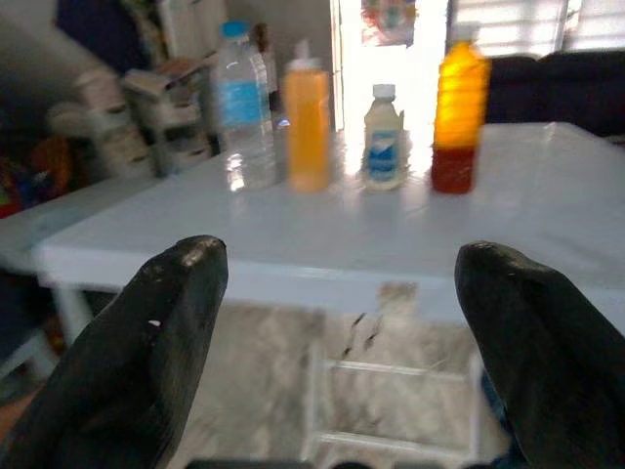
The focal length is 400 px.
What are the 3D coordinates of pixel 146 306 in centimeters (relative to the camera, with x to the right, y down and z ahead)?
(-2.7, 1.2, 6.5)

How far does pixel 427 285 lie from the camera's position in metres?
0.306

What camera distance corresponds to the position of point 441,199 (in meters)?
0.479

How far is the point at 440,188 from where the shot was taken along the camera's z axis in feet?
1.627

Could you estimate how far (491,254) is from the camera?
8.6cm

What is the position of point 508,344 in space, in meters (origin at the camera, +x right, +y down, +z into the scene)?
(0.038, 0.021, 0.077)

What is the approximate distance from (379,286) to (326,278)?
0.142 ft

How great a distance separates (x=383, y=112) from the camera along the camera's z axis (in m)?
0.475

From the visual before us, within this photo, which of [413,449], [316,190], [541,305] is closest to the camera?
[541,305]

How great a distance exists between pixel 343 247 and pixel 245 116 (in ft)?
0.777

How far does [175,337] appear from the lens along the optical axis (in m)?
0.066

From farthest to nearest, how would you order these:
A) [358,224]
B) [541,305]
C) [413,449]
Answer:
[413,449], [358,224], [541,305]

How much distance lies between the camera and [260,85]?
50.8 cm

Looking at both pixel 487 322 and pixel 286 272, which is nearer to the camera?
pixel 487 322

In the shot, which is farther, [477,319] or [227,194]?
[227,194]

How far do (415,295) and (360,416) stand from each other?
0.853m

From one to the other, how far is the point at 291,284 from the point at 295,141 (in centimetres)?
22.7

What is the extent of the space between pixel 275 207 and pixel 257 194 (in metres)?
0.062

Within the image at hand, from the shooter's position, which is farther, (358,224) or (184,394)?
(358,224)

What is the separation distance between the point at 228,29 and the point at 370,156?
0.234 meters

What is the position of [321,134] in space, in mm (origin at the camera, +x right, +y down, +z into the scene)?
(9, -126, 496)

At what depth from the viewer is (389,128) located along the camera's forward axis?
479 mm

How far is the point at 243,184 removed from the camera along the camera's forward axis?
53.8 centimetres
